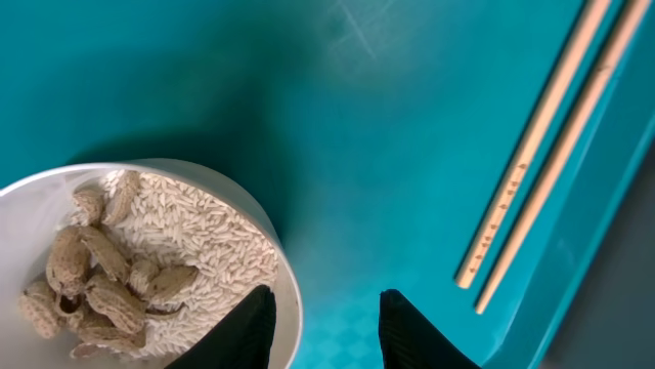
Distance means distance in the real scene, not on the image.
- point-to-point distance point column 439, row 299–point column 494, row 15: 14.5 centimetres
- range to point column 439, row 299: 18.8 centimetres
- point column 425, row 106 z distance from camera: 14.8 centimetres
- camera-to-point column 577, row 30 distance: 14.0 centimetres
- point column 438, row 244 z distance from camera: 17.5 centimetres
